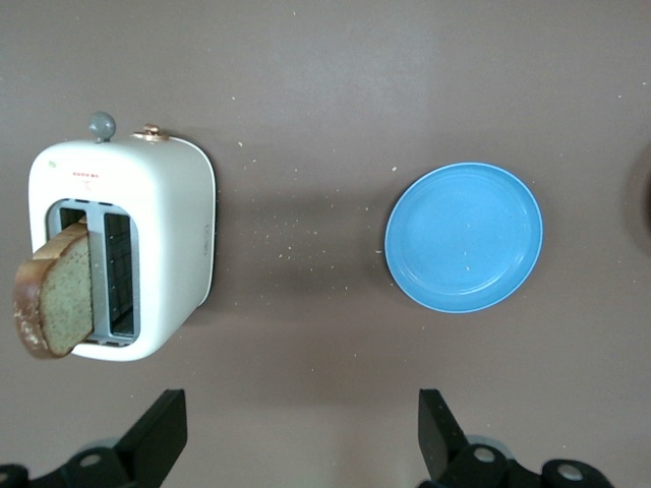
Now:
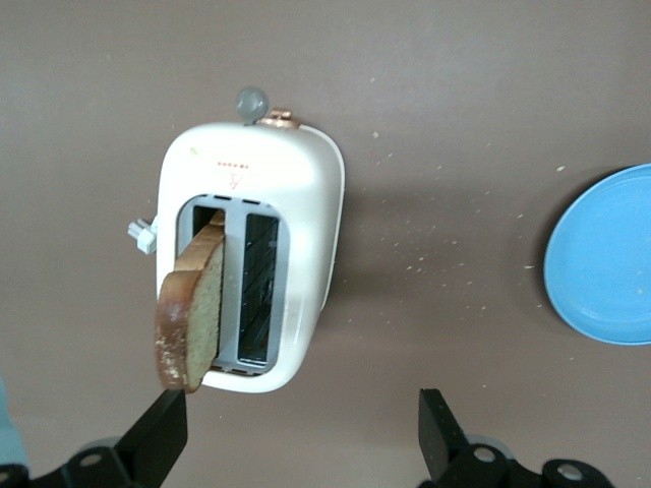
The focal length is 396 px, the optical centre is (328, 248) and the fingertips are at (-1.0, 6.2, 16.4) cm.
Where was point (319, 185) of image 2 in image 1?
[161, 190]
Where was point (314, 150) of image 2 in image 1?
[162, 162]
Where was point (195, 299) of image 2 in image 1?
[51, 280]
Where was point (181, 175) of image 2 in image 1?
[44, 183]
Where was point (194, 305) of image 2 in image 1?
[50, 285]
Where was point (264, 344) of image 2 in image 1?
[136, 321]
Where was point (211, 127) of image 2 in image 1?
[66, 145]
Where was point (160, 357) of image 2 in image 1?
[19, 327]
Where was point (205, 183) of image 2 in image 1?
[65, 189]
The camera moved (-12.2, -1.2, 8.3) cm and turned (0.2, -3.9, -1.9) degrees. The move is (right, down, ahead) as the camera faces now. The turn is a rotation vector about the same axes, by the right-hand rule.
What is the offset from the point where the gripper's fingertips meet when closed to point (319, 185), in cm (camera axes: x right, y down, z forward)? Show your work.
Match in image 1: (161, 190)
Lens distortion: small
With the camera's turn undone = (161, 190) rotated by (-0.2, 3.9, 1.9) degrees = (194, 188)
Parallax in x = 194 - 319 = -125 px
Pixels from centre = 194 - 328 = -134 px
Depth = (focal length * move right - pixels from centre * move ahead) / parallax = (396 * (-12.2) - (-134) * 8.3) / (-125) = (-4831.2 - (-1112.2)) / (-125) = -3719 / (-125) = 29.8 cm
Right of the camera = (x - centre x) * depth / focal length = (319 - 328) * 29.8 / 396 = -0.7 cm
Down from the camera = (y - centre y) * depth / focal length = (185 - 248) * 29.8 / 396 = -4.7 cm
From the fingertips = (right, down, depth) - fingertips = (-0.7, -4.7, 29.8) - (-1.0, 6.2, 16.4) = (0.3, -10.9, 13.4) cm
Between the fingers? no
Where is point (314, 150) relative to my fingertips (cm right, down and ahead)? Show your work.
Match in image 1: (162, 162)
Lens distortion: small
With the camera's turn undone = (162, 162) rotated by (-0.2, 3.9, 1.9) degrees = (196, 161)
Parallax in x = 196 - 314 = -118 px
Pixels from centre = 196 - 328 = -132 px
Depth = (focal length * move right - pixels from centre * move ahead) / parallax = (396 * (-12.2) - (-132) * 8.3) / (-118) = (-4831.2 - (-1095.6)) / (-118) = -3735.6 / (-118) = 31.7 cm
Right of the camera = (x - centre x) * depth / focal length = (314 - 328) * 31.7 / 396 = -1.1 cm
Down from the camera = (y - centre y) * depth / focal length = (150 - 248) * 31.7 / 396 = -7.8 cm
From the fingertips = (right, down, depth) - fingertips = (-1.1, -7.8, 31.7) - (-1.0, 6.2, 16.4) = (-0.1, -14.0, 15.3) cm
Between the fingers? no
